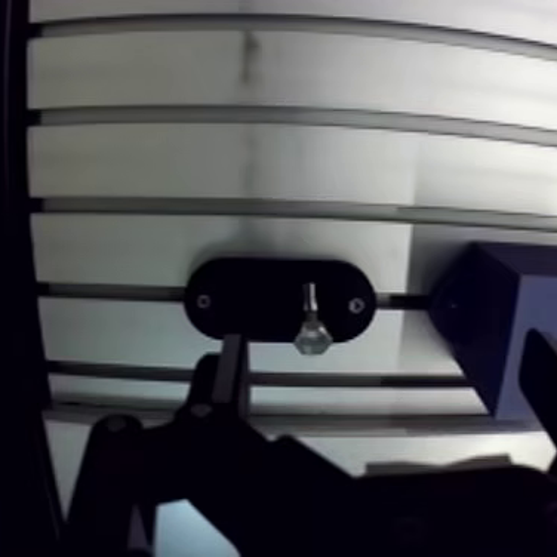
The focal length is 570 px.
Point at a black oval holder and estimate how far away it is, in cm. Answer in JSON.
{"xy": [242, 289], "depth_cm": 30.0}
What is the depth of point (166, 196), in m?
0.297
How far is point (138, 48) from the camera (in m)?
0.274
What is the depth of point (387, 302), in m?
0.323
